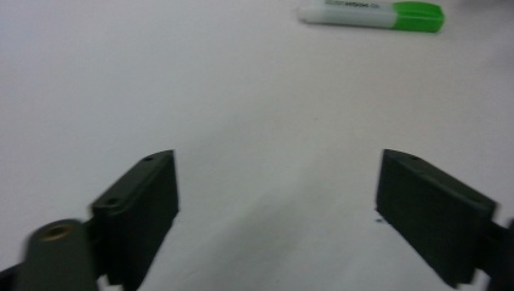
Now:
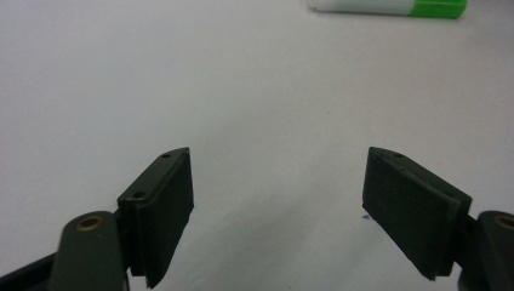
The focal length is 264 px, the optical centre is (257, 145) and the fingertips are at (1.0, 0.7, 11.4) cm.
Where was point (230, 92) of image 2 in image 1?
[223, 98]
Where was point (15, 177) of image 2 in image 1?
[13, 178]
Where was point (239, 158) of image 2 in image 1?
[230, 161]
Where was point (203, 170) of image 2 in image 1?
[194, 173]
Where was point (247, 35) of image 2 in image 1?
[240, 44]
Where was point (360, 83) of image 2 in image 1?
[347, 90]
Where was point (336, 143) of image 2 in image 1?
[324, 147]
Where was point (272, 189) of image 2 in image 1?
[263, 192]
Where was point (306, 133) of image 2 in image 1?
[295, 138]
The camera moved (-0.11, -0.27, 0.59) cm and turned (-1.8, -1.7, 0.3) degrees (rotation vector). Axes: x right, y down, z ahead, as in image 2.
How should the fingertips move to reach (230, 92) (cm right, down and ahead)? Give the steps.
In image 1: (223, 98)
Lens distortion: small
Without the rotation = (223, 98) rotated by (1.8, 1.7, -0.3) degrees = (230, 90)
Parallax in y = 90 - 92 = -2 px, too small to triangulate
Depth by eye ≈ 18.0 cm
Right of the camera = (x - centre x) * depth / focal length = (230 - 257) * 18.0 / 264 = -1.8 cm
Down from the camera = (y - centre y) * depth / focal length = (92 - 145) * 18.0 / 264 = -3.6 cm
Offset = (right, down, depth) - fingertips = (-1.8, -3.6, 18.0) - (1.0, 0.7, 11.4) = (-2.8, -4.3, 6.6) cm
Would the fingertips close on that exact spot? no
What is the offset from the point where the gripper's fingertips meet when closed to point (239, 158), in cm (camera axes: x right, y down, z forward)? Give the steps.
In image 1: (230, 161)
Lens distortion: small
Without the rotation = (230, 161) rotated by (1.8, 1.7, -0.3) degrees = (238, 153)
Parallax in y = 153 - 158 = -5 px, too small to triangulate
Depth by eye ≈ 15.3 cm
Right of the camera = (x - centre x) * depth / focal length = (239 - 257) * 15.3 / 264 = -1.0 cm
Down from the camera = (y - centre y) * depth / focal length = (158 - 145) * 15.3 / 264 = 0.8 cm
Offset = (right, down, depth) - fingertips = (-1.0, 0.8, 15.3) - (1.0, 0.7, 11.4) = (-2.0, 0.1, 3.9) cm
Would the fingertips close on that exact spot? no
